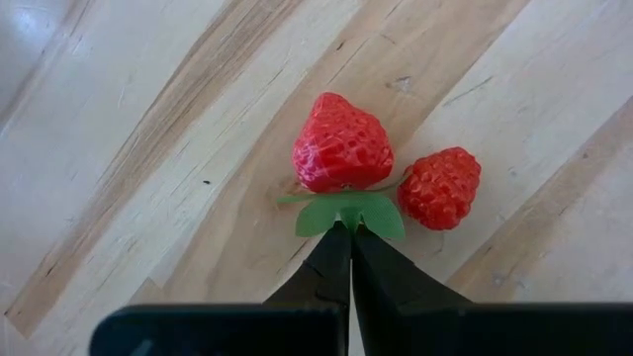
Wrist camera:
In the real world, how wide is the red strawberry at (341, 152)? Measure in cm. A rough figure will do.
The red strawberry at (341, 152): about 3 cm.
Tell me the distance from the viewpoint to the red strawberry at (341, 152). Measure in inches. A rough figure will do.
About 4 in from the camera.
